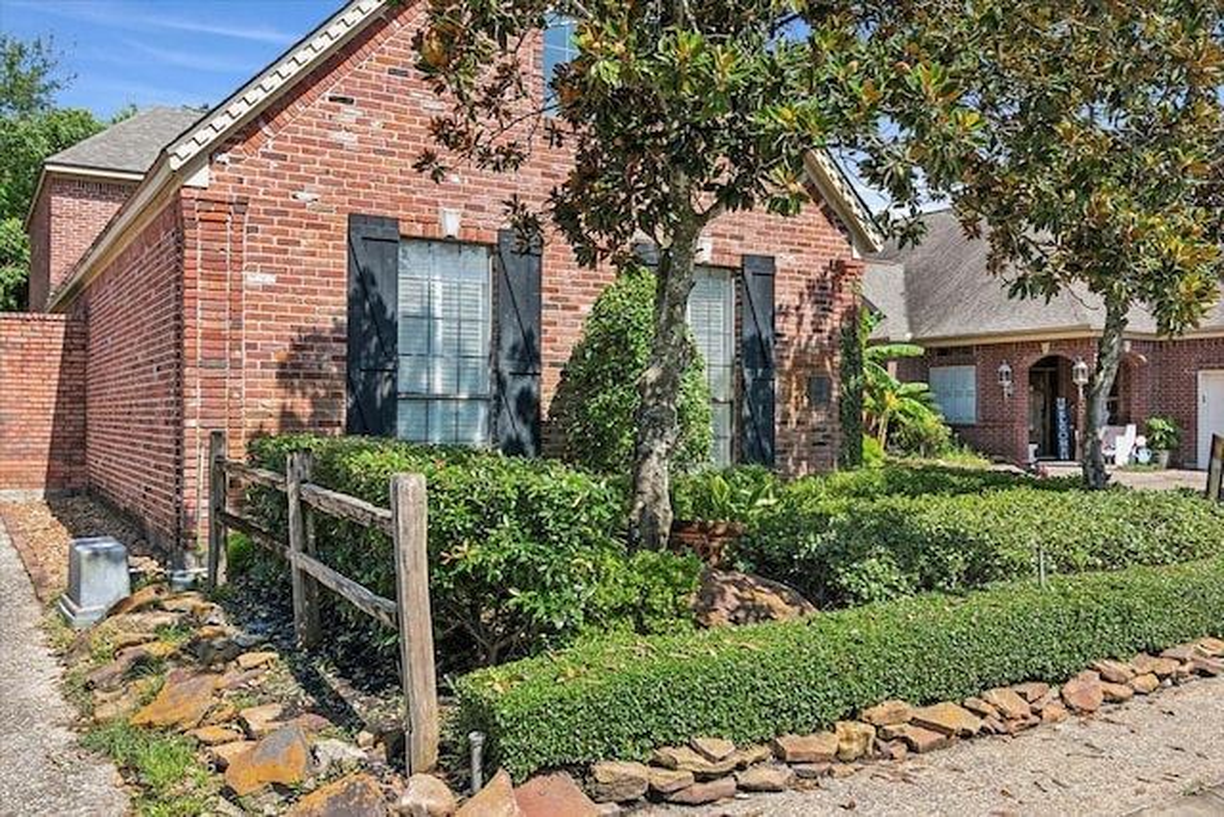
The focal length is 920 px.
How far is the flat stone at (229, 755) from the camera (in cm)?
419.5
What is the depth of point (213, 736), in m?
4.449
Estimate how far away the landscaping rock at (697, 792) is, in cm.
394.3
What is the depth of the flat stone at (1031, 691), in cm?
516.4
